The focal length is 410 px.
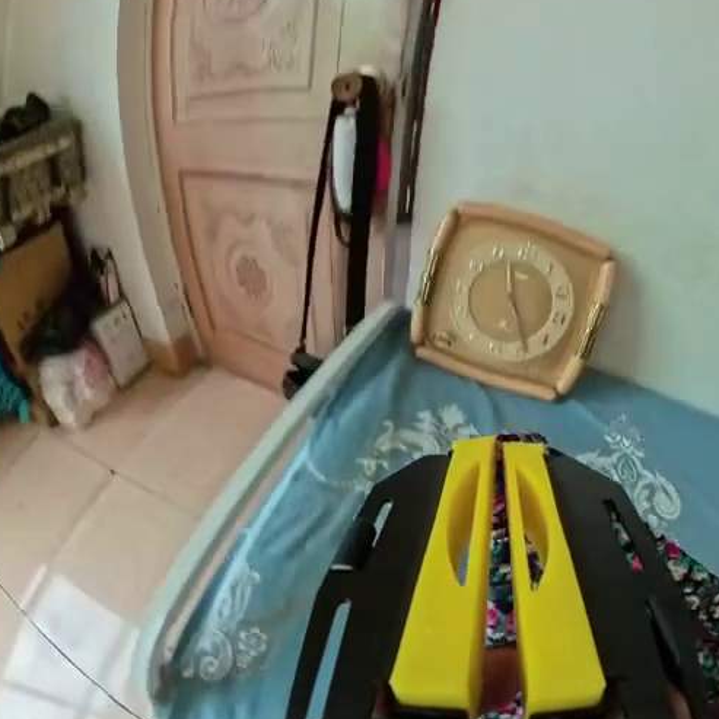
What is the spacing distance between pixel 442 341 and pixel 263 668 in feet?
2.44

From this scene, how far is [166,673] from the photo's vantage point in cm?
44.1

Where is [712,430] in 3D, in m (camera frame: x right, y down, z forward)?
(0.873, 0.139, 0.759)

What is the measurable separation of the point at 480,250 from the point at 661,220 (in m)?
0.40

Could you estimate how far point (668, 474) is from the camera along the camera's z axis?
2.215ft

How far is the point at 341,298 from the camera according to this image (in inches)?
41.24

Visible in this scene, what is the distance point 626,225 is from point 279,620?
3.225ft

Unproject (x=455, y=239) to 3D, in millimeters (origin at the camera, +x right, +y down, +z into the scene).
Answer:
(198, -269, 892)

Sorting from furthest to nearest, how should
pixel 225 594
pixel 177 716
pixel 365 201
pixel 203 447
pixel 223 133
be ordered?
pixel 203 447 > pixel 223 133 > pixel 365 201 > pixel 225 594 > pixel 177 716

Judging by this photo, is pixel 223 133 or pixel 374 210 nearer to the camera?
pixel 374 210

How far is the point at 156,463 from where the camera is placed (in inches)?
61.63

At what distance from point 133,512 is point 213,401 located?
56.9 centimetres

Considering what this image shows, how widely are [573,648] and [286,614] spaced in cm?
58.9

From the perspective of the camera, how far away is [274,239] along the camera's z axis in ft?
4.11

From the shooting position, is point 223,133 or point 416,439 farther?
point 223,133

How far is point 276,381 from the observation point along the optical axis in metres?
1.70

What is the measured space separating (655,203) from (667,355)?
0.38 m

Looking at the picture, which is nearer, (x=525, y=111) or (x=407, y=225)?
(x=525, y=111)

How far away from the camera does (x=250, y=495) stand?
1.952 ft

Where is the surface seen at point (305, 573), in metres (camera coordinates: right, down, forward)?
(-0.098, 0.314, 0.579)

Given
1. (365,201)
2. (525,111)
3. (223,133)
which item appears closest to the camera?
(525,111)

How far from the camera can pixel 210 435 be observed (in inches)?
64.97

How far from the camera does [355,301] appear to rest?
3.372 feet
